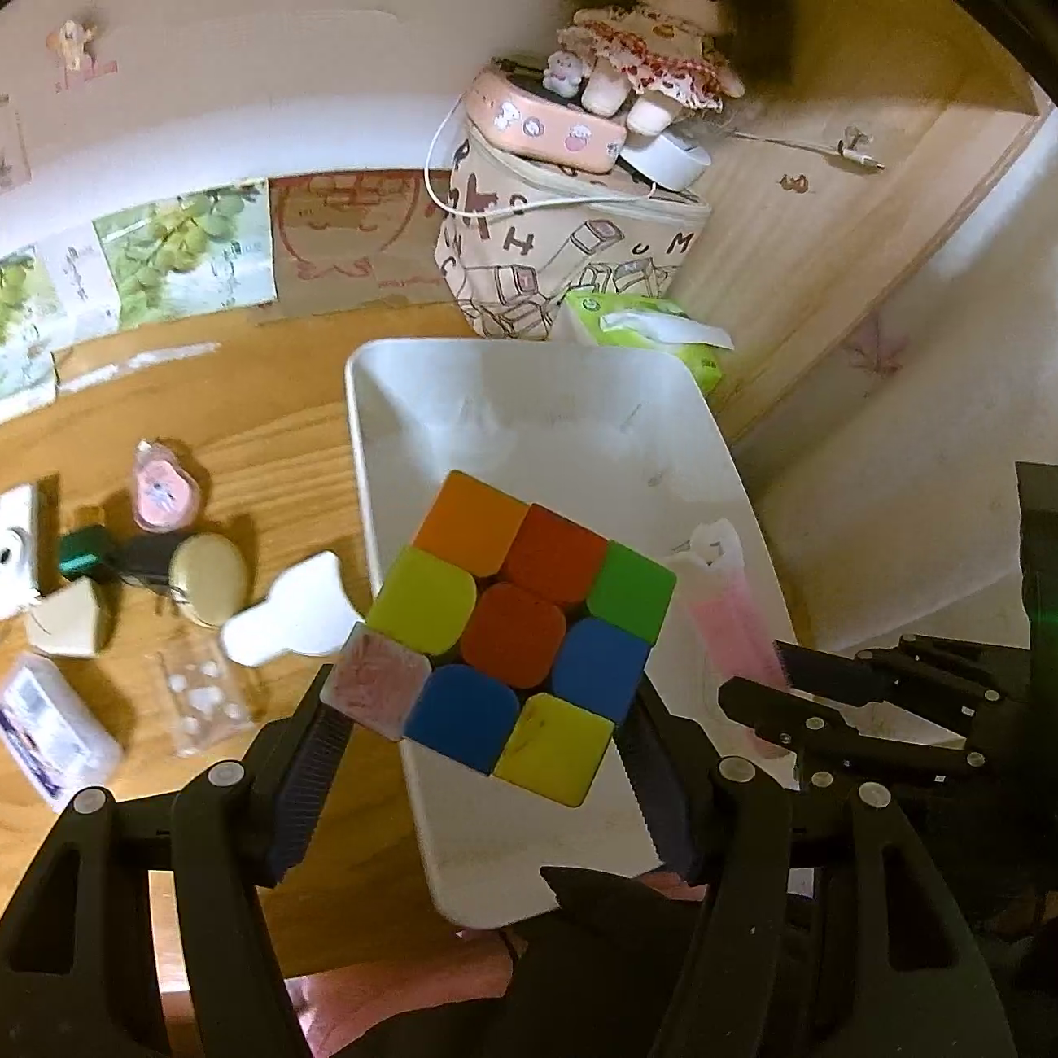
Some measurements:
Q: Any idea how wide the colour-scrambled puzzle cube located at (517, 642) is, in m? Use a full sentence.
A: The estimated width of the colour-scrambled puzzle cube located at (517, 642) is 0.054 m.
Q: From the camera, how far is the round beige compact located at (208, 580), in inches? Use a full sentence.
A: The distance between the lens and the round beige compact located at (208, 580) is 9.9 in.
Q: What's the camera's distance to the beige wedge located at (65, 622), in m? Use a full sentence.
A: From the lens, the beige wedge located at (65, 622) is about 0.226 m away.
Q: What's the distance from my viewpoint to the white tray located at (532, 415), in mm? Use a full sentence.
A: The white tray located at (532, 415) sits 374 mm from the camera.
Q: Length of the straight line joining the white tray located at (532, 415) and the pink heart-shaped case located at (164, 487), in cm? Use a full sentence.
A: The distance separating the white tray located at (532, 415) and the pink heart-shaped case located at (164, 487) is roughly 27.1 cm.
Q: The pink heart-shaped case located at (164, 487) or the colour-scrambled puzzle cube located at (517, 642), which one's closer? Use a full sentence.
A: Between the colour-scrambled puzzle cube located at (517, 642) and the pink heart-shaped case located at (164, 487), the lens is nearest to the colour-scrambled puzzle cube.
